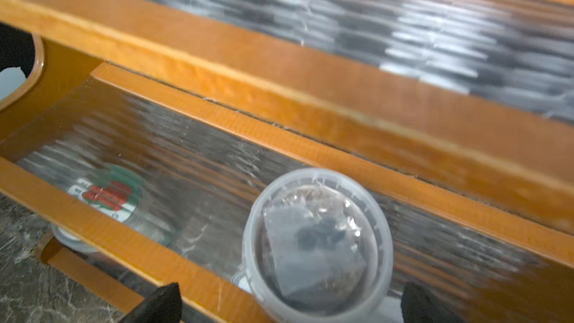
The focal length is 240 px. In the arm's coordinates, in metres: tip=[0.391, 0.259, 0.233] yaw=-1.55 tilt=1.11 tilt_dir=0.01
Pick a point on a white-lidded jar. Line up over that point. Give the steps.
White-lidded jar: at (318, 240)
Spot straight below the gripper: (289, 295)
Error right in the picture ≈ 0.013 m
Error up in the picture ≈ 0.023 m
Picture right, in the arm's axes = (cos(yaw), sin(yaw)) = (cos(-1.55), sin(-1.55)) = (0.021, -1.000)
Picture up, in the arm's axes = (-sin(yaw), cos(yaw)) = (1.000, 0.021)
Move = error right × picture right + error up × picture up = 0.013 × (0.021, -1.000) + 0.023 × (1.000, 0.021) = (0.023, -0.013) m
Goal = tip + move = (0.391, 0.259) + (0.023, -0.013) = (0.414, 0.246) m
Distance to move = √(0.023² + (-0.013)²) = 0.026 m
Already lined up (within 0.02 m)? 0.026 ≥ 0.02, so no
